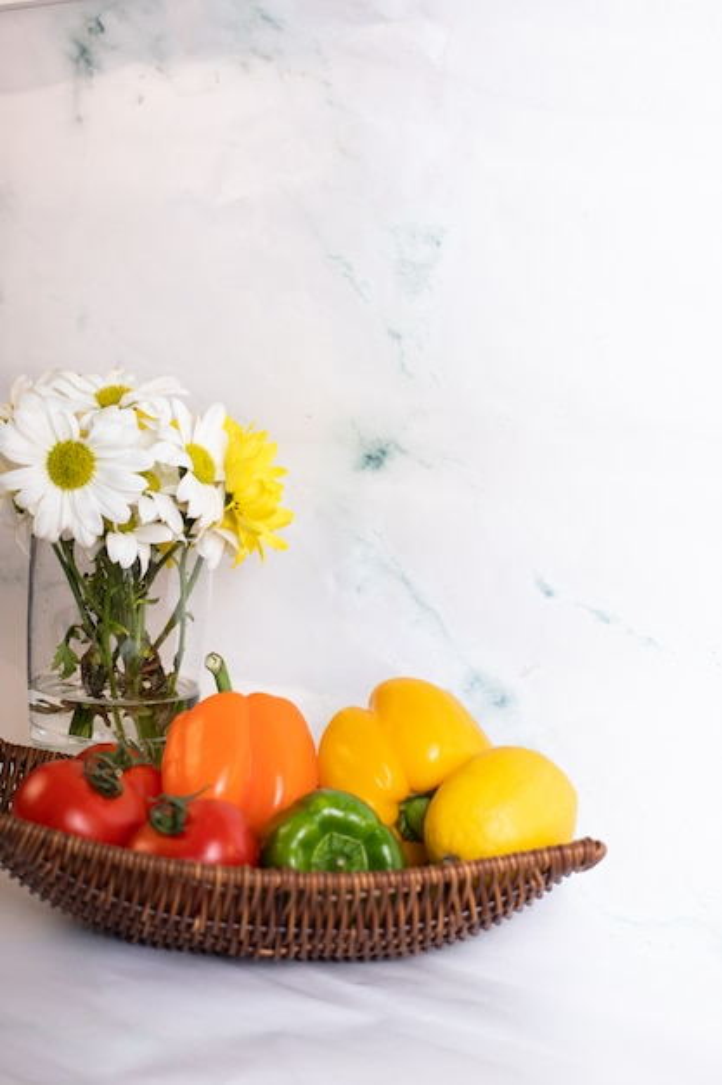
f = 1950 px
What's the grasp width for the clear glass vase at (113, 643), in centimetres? ~11.5 centimetres.
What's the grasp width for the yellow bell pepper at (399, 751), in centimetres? ~8.0 centimetres.
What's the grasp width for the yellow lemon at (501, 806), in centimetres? ~5.6 centimetres.
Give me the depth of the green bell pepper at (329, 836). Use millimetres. ~1029 millimetres.
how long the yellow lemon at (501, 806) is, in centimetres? ~8.3 centimetres.
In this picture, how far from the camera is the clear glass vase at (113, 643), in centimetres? ~123.2 centimetres.
